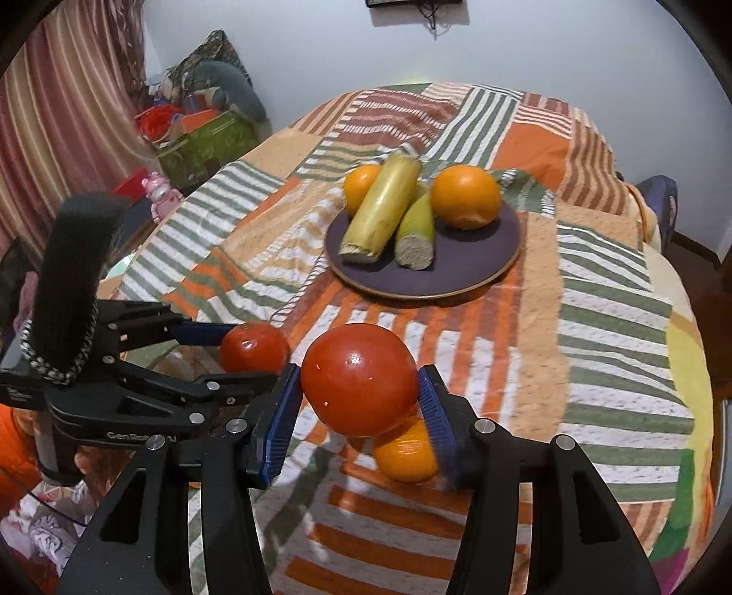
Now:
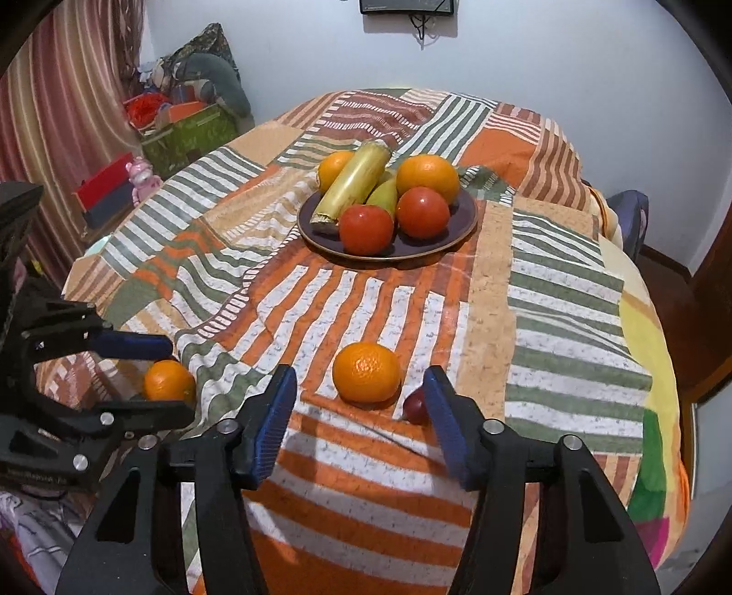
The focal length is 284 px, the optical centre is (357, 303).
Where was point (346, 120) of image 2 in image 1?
[367, 122]
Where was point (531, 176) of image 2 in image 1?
[570, 178]
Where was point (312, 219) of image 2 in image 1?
[341, 249]
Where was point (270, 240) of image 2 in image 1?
[296, 273]
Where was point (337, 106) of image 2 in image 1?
[356, 107]
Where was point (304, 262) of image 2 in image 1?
[335, 301]
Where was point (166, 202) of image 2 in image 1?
[181, 228]
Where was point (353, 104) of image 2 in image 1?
[373, 104]
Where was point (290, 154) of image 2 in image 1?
[310, 164]
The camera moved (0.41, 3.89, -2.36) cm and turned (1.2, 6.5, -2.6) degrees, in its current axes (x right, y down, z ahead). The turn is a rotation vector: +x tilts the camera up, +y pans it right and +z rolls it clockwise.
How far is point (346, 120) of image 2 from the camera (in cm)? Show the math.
Match in image 1: (367, 122)
Lens distortion: too large to triangulate
Depth by eye ≈ 46.1 cm
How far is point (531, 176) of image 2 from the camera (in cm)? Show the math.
Match in image 1: (570, 178)
Lens distortion: too large to triangulate
Depth by eye ≈ 34.6 cm
